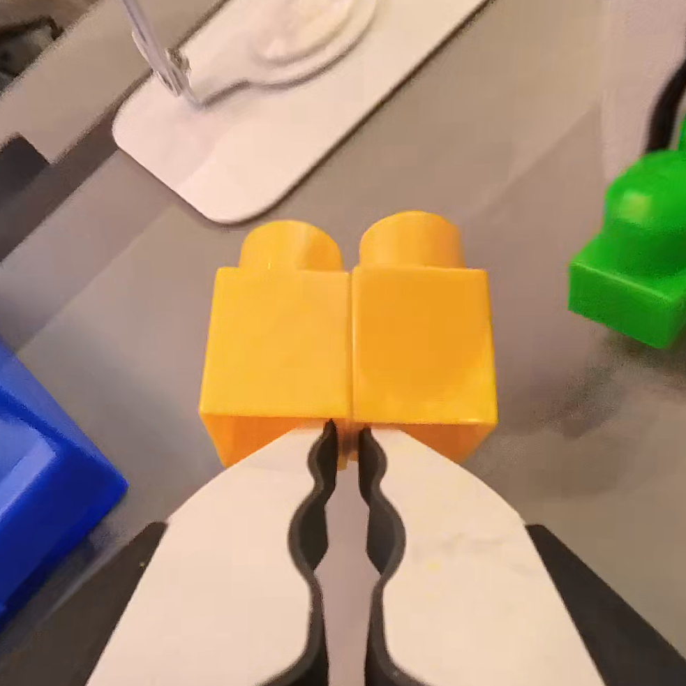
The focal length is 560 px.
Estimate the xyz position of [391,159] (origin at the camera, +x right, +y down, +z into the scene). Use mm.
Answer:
(23, -75, 281)

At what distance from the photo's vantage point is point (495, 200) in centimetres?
24.3

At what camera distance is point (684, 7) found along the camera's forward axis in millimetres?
156

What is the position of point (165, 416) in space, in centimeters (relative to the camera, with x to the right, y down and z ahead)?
(-7.6, 3.6, 24.4)

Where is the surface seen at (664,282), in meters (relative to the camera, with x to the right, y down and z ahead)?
(0.083, -0.012, 0.151)

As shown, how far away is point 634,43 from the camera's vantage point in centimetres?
16.5

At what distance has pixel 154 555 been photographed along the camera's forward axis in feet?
0.269

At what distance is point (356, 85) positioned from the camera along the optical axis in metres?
0.316

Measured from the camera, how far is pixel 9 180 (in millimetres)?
418

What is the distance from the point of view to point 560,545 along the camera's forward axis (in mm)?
84

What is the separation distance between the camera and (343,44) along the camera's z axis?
330 millimetres

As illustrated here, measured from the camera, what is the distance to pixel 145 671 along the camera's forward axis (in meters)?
0.062
